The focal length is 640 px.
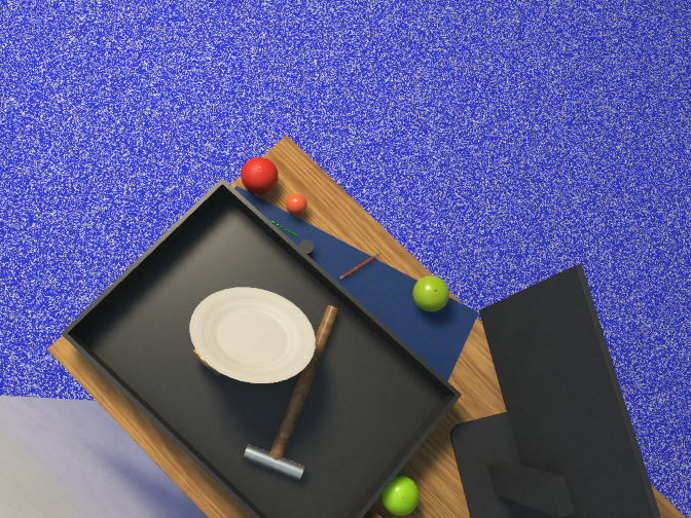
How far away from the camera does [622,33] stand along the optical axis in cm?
238.5

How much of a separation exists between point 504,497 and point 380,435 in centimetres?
25.7

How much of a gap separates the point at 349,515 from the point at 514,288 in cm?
116.5

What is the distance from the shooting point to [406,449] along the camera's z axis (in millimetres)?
1156

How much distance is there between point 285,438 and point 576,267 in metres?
0.617

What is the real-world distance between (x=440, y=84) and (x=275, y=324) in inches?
54.98

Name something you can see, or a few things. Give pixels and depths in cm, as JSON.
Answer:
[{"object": "hammer", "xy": [294, 408], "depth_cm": 116.5}, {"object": "ball", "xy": [296, 204], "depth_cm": 123.8}, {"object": "plate", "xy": [252, 335], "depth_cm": 111.1}]

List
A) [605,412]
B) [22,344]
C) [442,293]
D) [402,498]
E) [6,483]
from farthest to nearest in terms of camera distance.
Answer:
[22,344] > [442,293] > [402,498] > [6,483] > [605,412]

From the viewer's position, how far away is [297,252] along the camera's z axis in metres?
1.188

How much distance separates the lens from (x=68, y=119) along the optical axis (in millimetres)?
2051

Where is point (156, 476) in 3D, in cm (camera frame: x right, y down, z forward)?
(-51.0, 58.8, 171.3)

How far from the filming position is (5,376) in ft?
6.070

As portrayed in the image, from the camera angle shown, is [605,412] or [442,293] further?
[442,293]

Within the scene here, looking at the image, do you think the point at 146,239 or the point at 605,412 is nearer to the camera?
the point at 605,412

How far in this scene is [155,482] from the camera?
1.646m

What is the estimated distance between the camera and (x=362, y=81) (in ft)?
7.250

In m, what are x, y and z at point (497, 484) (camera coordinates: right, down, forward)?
(0.277, 0.413, 1.168)

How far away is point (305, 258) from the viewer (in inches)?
46.62
